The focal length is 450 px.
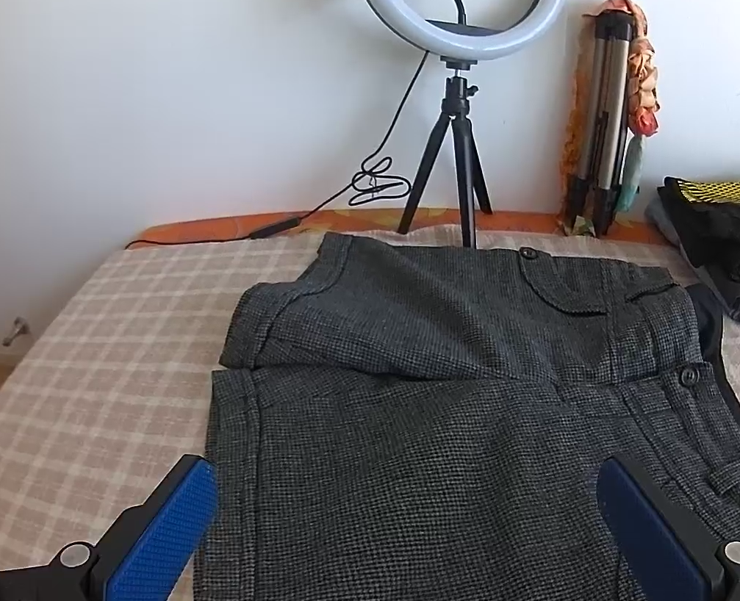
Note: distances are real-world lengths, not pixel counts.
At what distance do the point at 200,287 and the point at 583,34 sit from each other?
1.869ft

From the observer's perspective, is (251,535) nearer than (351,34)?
Yes

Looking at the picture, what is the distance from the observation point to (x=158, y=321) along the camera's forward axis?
1.421 ft

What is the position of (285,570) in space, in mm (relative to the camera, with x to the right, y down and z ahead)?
(-48, 144, 210)

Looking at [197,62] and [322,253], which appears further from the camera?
[197,62]

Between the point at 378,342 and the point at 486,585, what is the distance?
0.185 metres

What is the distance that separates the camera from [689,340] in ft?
0.991

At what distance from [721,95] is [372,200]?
554 millimetres

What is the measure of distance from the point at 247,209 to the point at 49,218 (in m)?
0.418

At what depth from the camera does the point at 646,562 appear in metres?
0.066

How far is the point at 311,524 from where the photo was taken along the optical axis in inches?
9.30

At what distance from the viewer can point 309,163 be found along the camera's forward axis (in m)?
0.611

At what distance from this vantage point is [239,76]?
1.805ft

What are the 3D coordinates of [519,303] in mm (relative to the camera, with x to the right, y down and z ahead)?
(138, 2, 405)

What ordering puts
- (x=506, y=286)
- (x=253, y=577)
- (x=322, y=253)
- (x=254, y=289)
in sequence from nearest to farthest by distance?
(x=253, y=577)
(x=254, y=289)
(x=506, y=286)
(x=322, y=253)

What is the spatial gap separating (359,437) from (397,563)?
0.098 m

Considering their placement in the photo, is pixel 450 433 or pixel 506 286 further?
pixel 506 286

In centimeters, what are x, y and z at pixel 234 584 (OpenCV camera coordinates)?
(-7.6, 15.0, 20.1)

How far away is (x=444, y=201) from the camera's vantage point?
2.022ft

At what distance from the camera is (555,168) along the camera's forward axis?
1.891 feet

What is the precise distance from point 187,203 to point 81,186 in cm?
22.1

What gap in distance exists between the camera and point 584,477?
0.245 meters

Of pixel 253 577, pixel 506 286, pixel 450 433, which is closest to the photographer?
pixel 253 577
